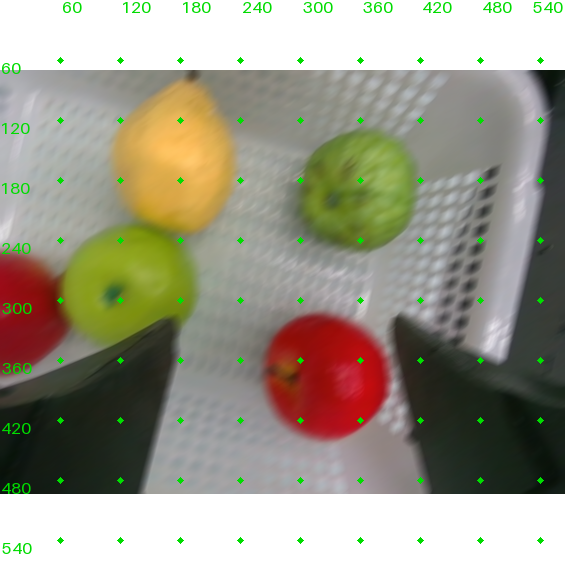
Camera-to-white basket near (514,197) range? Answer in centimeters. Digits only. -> 18.1
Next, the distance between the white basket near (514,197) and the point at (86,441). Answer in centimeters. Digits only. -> 20.6
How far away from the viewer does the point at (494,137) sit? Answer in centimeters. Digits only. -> 18.9
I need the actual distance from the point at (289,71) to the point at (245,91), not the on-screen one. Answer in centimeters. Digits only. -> 3.5
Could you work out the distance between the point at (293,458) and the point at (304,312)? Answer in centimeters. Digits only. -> 9.8
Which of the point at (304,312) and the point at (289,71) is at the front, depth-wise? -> point at (289,71)
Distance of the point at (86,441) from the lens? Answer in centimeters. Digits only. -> 8.3
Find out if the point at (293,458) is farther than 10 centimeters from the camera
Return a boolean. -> True
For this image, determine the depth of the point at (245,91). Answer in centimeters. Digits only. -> 22.5
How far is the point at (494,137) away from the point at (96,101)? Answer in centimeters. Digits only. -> 25.4
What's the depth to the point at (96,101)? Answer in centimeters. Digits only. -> 24.9
